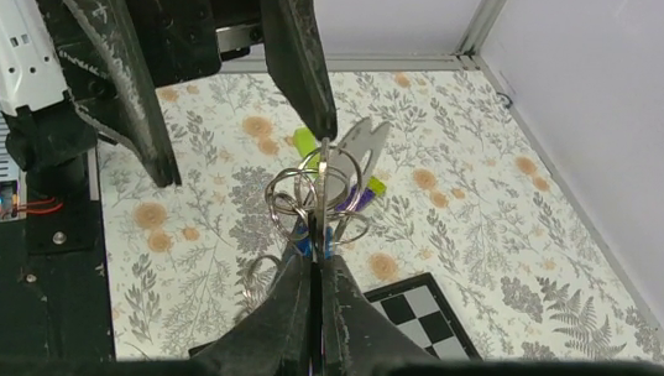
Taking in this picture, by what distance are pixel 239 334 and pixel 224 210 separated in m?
0.616

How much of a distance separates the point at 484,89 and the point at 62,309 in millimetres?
787

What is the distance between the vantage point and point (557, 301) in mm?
740

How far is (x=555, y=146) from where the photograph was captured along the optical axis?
936 millimetres

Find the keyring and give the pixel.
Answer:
(310, 192)

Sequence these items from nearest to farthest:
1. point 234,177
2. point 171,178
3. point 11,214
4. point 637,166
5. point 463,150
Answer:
1. point 171,178
2. point 11,214
3. point 234,177
4. point 637,166
5. point 463,150

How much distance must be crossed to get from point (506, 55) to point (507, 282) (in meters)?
0.489

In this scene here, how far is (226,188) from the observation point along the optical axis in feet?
2.342

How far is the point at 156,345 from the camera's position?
56.3cm

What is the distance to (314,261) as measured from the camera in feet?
0.439

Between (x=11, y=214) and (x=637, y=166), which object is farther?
(x=637, y=166)

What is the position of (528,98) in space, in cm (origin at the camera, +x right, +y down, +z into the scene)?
(35.8, -16.3, 98.4)

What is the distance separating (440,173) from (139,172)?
445mm

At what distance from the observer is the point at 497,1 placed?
101.3cm

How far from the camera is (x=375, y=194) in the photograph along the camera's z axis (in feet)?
2.455

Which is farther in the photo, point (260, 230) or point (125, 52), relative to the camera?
point (260, 230)

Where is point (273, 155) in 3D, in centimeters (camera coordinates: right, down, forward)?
(-8.4, -4.7, 77.2)

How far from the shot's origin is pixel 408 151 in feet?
2.788
